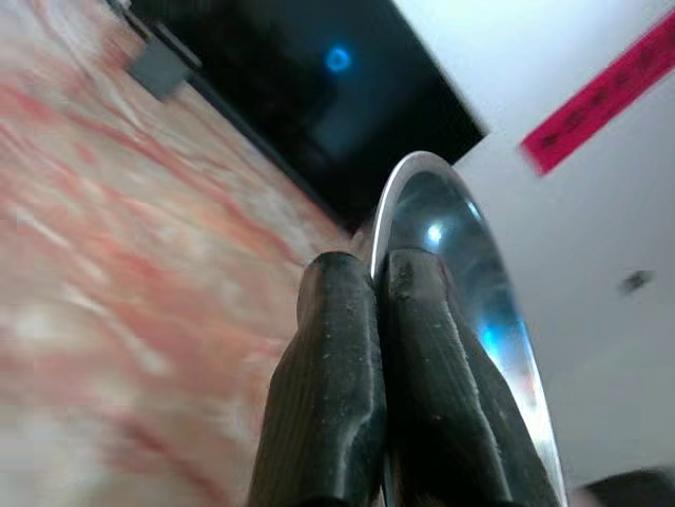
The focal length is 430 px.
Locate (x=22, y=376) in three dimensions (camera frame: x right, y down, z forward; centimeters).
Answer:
(-13.5, 5.2, 18.1)

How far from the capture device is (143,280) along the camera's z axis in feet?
0.959

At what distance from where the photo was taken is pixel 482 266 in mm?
217

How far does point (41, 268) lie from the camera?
9.16 inches

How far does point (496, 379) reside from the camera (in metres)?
0.063

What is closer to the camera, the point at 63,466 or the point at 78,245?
the point at 63,466

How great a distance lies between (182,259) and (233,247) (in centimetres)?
9.5

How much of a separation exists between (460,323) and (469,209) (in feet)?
0.477

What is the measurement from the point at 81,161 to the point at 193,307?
15.1 cm

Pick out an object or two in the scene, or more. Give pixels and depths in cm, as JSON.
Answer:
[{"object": "plate", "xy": [465, 275], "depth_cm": 21.5}]

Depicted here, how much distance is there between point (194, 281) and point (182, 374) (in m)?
0.100

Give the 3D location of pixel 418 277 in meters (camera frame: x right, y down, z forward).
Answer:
(0.015, 0.005, 0.086)

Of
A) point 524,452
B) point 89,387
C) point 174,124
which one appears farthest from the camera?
point 174,124

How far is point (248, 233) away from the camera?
1.639 feet

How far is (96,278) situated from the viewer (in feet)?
0.853

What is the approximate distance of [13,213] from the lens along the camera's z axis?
24.6 cm

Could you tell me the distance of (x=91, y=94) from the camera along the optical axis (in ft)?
1.460

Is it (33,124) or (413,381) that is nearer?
(413,381)
